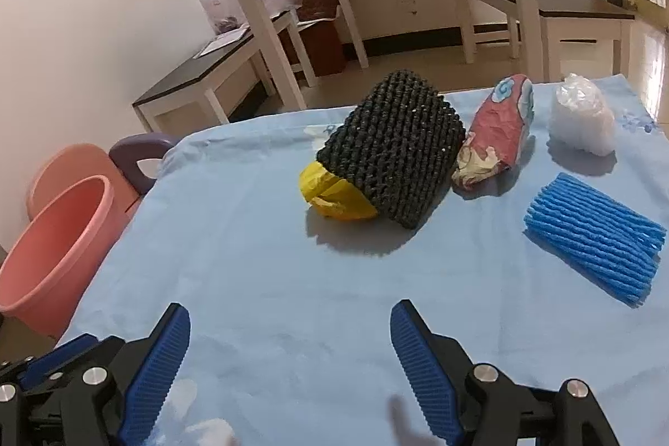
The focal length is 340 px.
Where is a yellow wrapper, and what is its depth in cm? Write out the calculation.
Pixel: (334, 189)
Edge pixels: (299, 175), (367, 219)
Apparent size = √((367 - 299)² + (219 - 175)²) = 81 px
Physical size ≈ 5.5 cm
Depth = focal length · physical size / apparent size = 340 · 5.5 / 81 = 23.1 cm
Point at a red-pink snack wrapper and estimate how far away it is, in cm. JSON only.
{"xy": [495, 136], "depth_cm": 19.5}
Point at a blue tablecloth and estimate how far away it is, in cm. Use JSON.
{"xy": [295, 275], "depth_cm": 21.8}
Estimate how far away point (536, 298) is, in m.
0.141
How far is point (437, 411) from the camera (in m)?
0.071
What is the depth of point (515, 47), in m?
1.229
